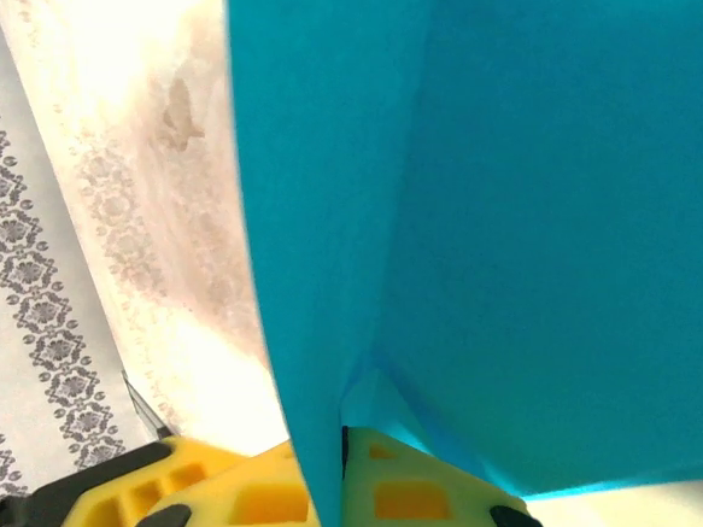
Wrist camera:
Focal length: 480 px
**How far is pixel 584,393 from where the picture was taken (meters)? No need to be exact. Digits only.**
0.09

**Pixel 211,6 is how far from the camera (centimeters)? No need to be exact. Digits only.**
16

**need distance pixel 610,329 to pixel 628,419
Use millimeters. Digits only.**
18

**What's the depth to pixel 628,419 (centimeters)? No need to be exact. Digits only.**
8

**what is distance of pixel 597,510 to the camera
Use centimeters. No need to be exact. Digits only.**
10

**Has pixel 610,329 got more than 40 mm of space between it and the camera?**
Yes.

